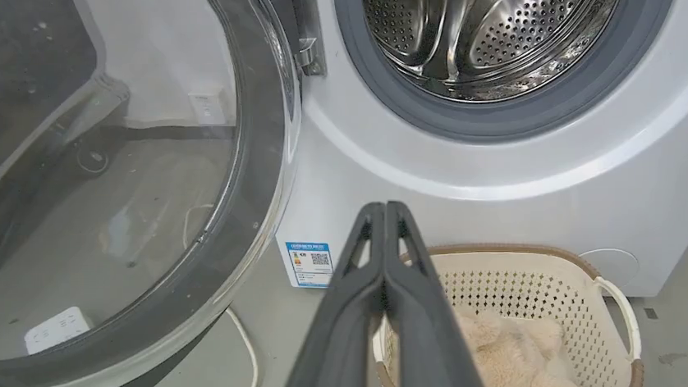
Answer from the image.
Question: In terms of distance from the camera, does point (457, 7) exceed point (139, 352)?
A. No B. Yes
Answer: B. Yes

Question: Work out which of point (569, 355) and point (199, 371) is closer to the camera.
A. point (569, 355) B. point (199, 371)
Answer: A. point (569, 355)

Question: which of point (542, 326) and point (575, 76) does the camera see from farther away
A. point (575, 76) B. point (542, 326)
Answer: B. point (542, 326)

Question: Range to point (314, 179)?
A. 118.8 cm B. 55.0 cm C. 25.5 cm D. 11.8 cm
Answer: B. 55.0 cm

